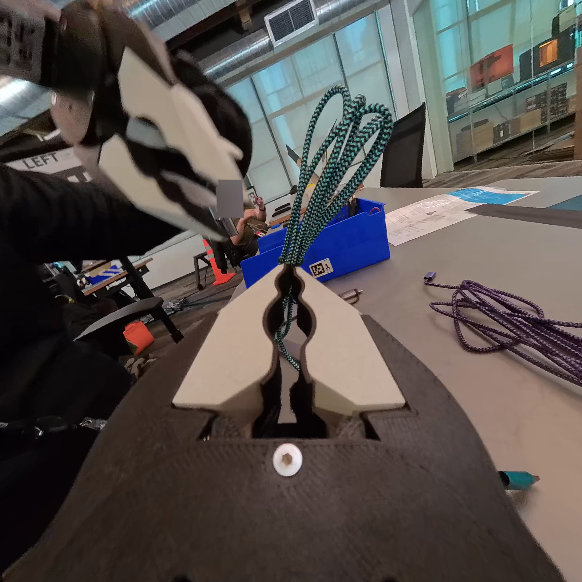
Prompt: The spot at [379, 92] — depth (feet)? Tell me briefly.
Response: The depth of the spot at [379, 92] is 14.2 feet.

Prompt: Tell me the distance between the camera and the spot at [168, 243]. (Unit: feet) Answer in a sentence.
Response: The camera is separated from the spot at [168, 243] by 14.9 feet.

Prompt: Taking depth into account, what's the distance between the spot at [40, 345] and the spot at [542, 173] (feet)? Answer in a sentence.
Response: A straight line from the spot at [40, 345] to the spot at [542, 173] would be 12.8 feet long.

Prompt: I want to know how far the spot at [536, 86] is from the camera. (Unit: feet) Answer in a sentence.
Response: The estimated depth of the spot at [536, 86] from the camera is 12.2 feet.

